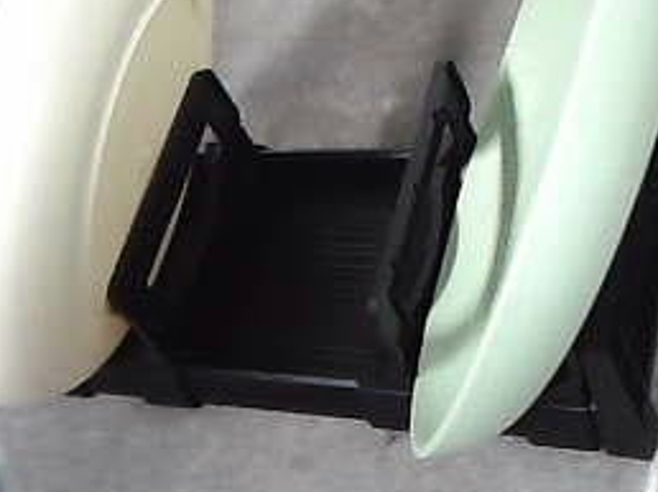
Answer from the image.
[request] How far away from the viewer does the spot at 177,169 sit?
a: 0.205m
b: 0.097m
c: 0.046m
d: 0.434m
[reply] d: 0.434m
[request] So how far away from us is the rack seen at 317,268 in this picture?
a: 0.240m
b: 1.747m
c: 0.465m
d: 0.902m
[reply] c: 0.465m
[request] Work out which of the spot at 355,187 and the spot at 429,136 is closer to the camera.
a: the spot at 355,187
b: the spot at 429,136
[reply] b: the spot at 429,136
